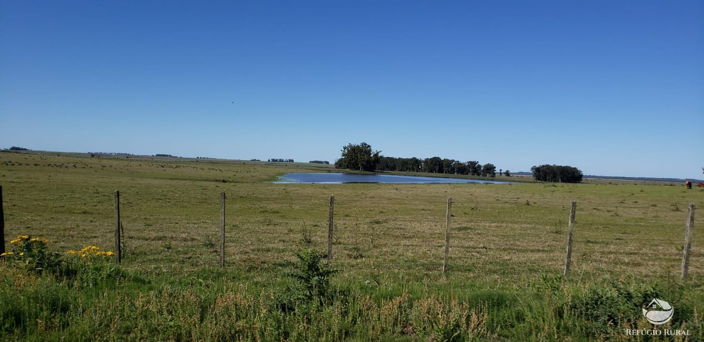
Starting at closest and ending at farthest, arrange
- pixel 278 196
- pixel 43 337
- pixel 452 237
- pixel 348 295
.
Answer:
pixel 43 337 < pixel 348 295 < pixel 452 237 < pixel 278 196

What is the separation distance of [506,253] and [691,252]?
799 centimetres

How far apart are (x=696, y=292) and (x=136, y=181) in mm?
59833

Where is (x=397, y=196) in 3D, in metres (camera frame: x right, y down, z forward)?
(5.70, 3.20, 45.84)

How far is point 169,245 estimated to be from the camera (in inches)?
553

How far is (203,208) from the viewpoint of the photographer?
2831 centimetres

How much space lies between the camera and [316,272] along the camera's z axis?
638 cm

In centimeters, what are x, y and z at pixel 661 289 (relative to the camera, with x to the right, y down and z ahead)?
(531, 204, 629)

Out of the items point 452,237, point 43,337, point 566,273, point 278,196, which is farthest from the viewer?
point 278,196

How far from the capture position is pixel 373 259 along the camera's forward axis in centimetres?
1250

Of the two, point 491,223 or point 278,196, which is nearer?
point 491,223

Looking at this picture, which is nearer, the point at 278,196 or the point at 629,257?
the point at 629,257

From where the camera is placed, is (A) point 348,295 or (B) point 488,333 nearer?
(B) point 488,333

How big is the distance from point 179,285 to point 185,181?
195ft

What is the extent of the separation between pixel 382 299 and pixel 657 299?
4173 mm

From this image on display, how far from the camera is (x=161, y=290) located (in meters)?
7.00

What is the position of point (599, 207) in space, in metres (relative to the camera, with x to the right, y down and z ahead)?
(22.29, 3.32, 32.91)

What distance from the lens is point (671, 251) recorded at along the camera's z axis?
15.0 metres

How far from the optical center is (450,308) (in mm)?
6043

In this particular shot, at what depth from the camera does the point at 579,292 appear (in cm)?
652

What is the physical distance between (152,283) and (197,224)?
43.6 feet

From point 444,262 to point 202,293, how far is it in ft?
21.6

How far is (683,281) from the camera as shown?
9.09 meters
